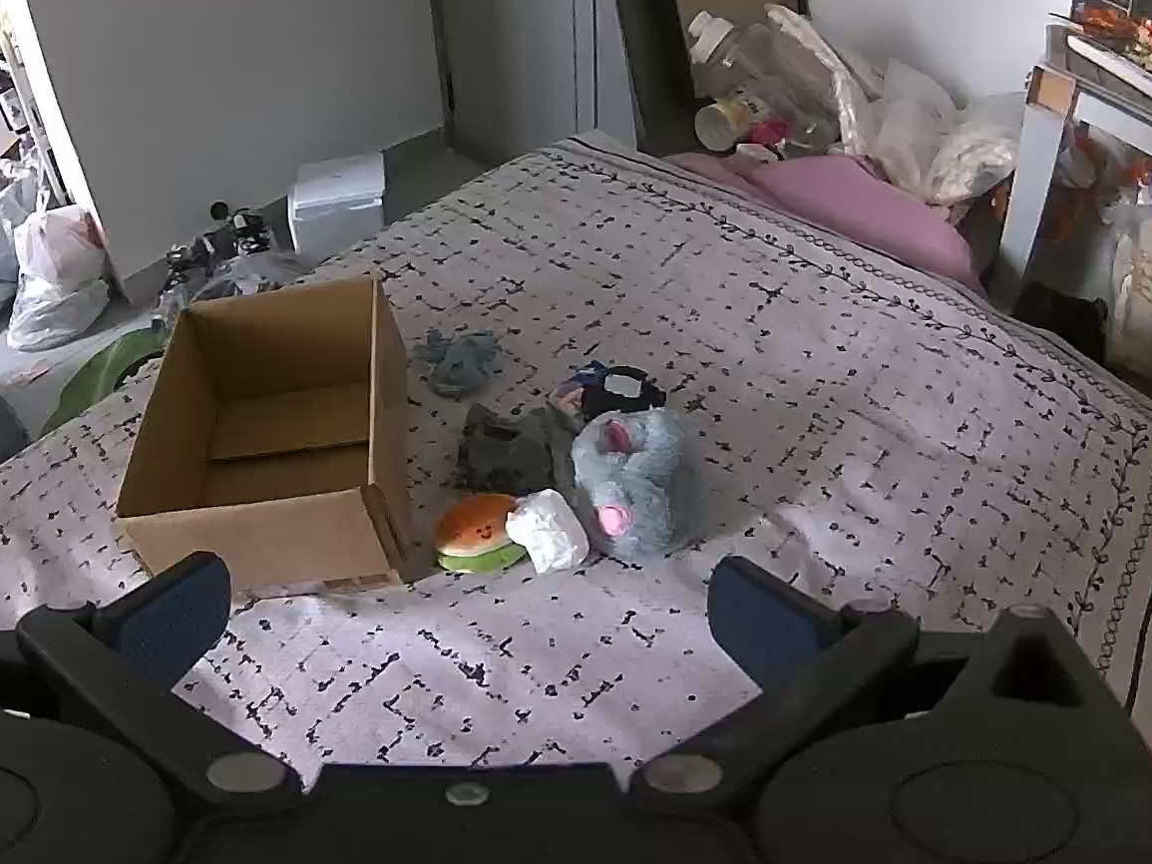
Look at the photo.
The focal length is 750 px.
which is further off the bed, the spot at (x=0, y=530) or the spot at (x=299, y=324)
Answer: The spot at (x=299, y=324) is higher.
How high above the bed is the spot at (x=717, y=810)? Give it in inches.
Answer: It's 12.1 inches up.
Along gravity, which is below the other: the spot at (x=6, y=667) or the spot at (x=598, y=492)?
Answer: The spot at (x=598, y=492) is lower.
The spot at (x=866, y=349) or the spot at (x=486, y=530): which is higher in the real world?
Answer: The spot at (x=486, y=530) is higher.
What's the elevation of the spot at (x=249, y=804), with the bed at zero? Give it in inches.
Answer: It's 12.3 inches up.
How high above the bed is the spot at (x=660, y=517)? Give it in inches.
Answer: Its height is 2.0 inches.
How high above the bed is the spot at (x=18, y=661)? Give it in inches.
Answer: Its height is 11.9 inches.
